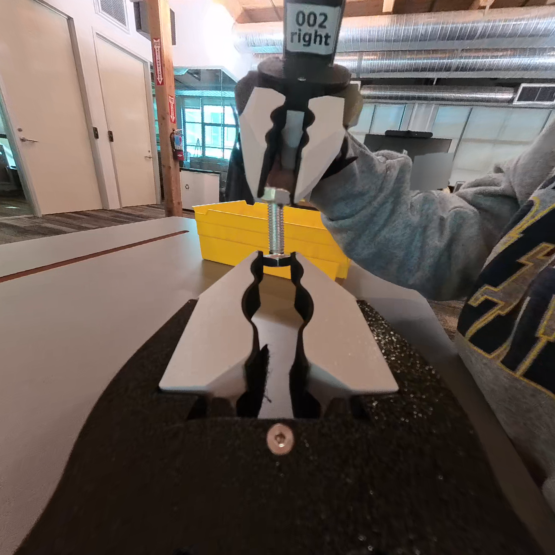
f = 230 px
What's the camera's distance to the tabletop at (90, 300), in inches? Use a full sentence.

The z-distance from the camera to the tabletop at (90, 300) is 11.7 in.

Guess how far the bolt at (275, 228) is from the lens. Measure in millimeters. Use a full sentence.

The camera is separated from the bolt at (275, 228) by 131 mm.

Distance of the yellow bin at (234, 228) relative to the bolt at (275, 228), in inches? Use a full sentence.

From the bolt at (275, 228) to the yellow bin at (234, 228) it is 11.6 in.

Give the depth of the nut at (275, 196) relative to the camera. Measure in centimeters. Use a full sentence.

The nut at (275, 196) lies at roughly 12.3 cm from the camera.

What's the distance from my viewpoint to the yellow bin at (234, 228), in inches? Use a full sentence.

Relative to the camera, the yellow bin at (234, 228) sits at a depth of 16.2 in.

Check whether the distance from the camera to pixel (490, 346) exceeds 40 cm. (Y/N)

N

